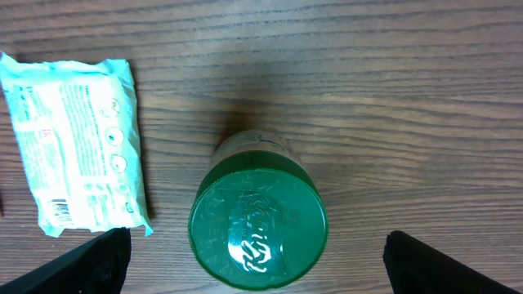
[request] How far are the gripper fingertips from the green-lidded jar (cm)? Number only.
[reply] 1.6
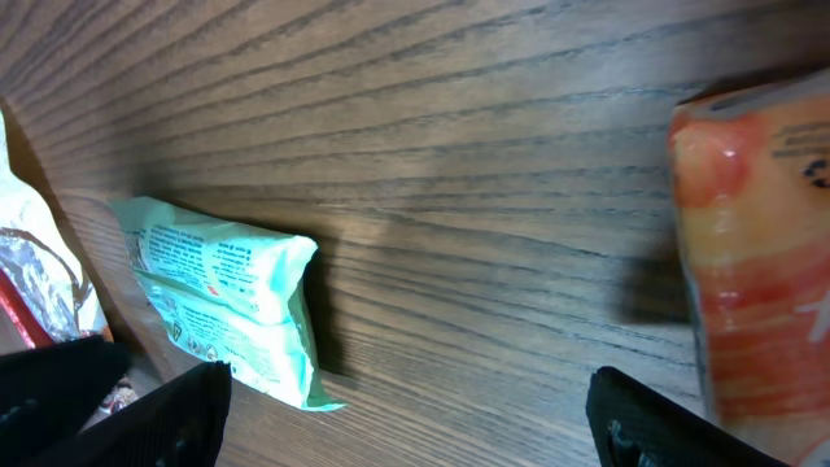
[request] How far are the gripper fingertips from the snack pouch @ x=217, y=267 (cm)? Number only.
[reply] 9.3
